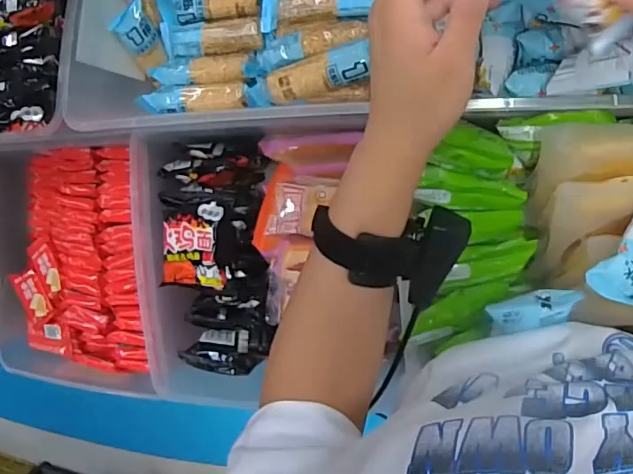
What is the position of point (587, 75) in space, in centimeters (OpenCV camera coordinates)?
(20.0, -12.1, 35.8)

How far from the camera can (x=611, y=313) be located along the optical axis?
0.40 meters

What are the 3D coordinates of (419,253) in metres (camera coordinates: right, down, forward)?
(0.072, 0.011, 0.374)

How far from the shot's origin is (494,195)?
465 millimetres

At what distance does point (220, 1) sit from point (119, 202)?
0.913 feet

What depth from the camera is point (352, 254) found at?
13.82 inches

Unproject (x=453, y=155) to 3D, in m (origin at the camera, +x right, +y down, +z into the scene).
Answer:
(0.118, -0.072, 0.459)

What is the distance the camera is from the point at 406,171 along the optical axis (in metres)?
0.33

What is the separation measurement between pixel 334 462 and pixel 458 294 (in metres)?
0.25

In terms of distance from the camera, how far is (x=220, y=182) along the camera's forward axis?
1.976 ft

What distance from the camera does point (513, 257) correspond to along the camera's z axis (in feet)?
1.59

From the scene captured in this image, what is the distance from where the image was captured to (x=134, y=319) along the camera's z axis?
26.05 inches

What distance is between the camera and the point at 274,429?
366 millimetres

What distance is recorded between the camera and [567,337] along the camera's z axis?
14.76 inches
